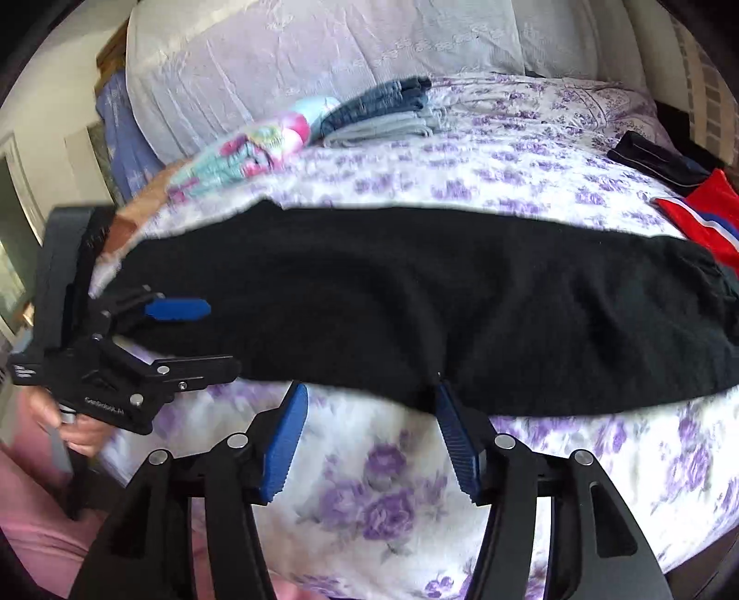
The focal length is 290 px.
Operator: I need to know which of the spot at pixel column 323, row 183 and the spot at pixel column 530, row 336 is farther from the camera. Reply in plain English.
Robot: My answer is the spot at pixel column 323, row 183.
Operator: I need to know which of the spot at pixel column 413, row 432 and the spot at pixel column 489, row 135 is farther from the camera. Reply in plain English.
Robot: My answer is the spot at pixel column 489, row 135.
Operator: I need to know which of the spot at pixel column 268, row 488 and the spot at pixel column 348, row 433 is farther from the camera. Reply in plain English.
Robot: My answer is the spot at pixel column 348, row 433.
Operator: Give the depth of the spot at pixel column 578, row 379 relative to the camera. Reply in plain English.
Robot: It's 4.2 in away.
